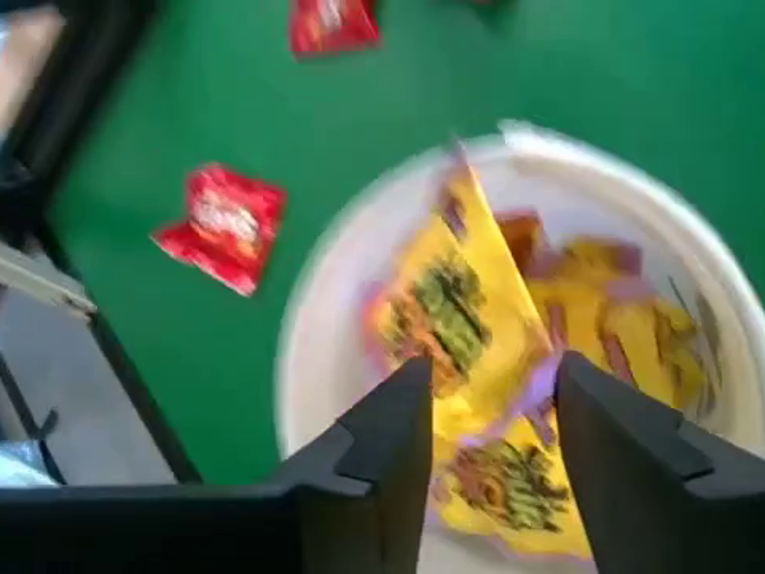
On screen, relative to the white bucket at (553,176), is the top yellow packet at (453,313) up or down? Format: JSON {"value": "down"}
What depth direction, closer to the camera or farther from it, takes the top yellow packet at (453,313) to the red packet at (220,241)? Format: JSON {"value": "farther"}
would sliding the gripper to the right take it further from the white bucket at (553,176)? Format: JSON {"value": false}
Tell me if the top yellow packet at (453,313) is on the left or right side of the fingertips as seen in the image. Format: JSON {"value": "left"}
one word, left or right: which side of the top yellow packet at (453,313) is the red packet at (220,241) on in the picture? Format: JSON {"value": "left"}
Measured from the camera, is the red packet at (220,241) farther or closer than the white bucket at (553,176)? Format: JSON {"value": "farther"}
